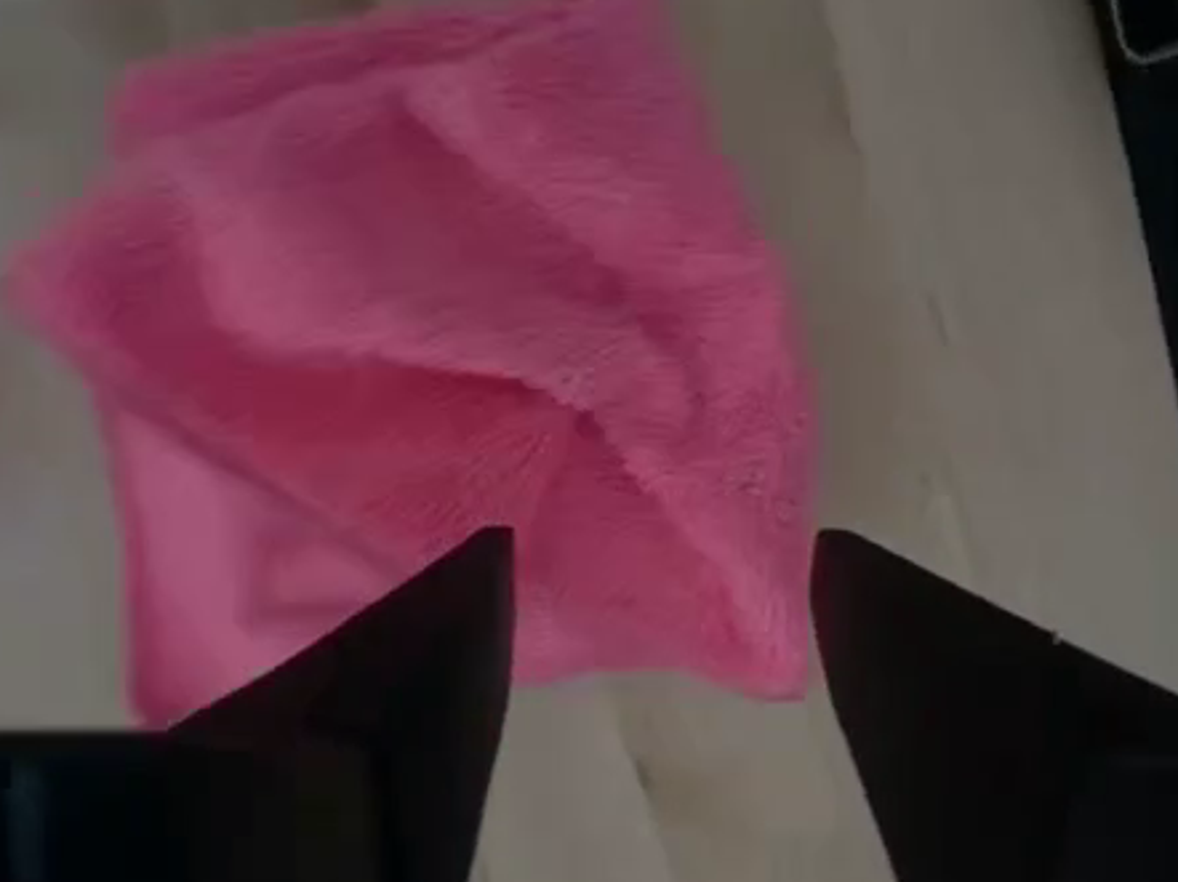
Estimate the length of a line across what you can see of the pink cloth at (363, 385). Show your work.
Real size ≈ 14.7 cm
Edges: (104, 423), (790, 325)
Size in pixels = √((790 − 104)² + (423 − 325)²) = 693 px
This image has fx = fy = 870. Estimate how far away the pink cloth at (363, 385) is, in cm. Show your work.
Depth = focal length × real size / size in pixels = 870 × 14.7 / 693 = 18.5 cm
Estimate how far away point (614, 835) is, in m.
0.21
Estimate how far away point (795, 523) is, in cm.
19.2
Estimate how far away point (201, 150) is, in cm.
16.9
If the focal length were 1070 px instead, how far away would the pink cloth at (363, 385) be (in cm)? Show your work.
Depth = focal length × real size / size in pixels = 1070 × 14.7 / 693 = 22.7 cm
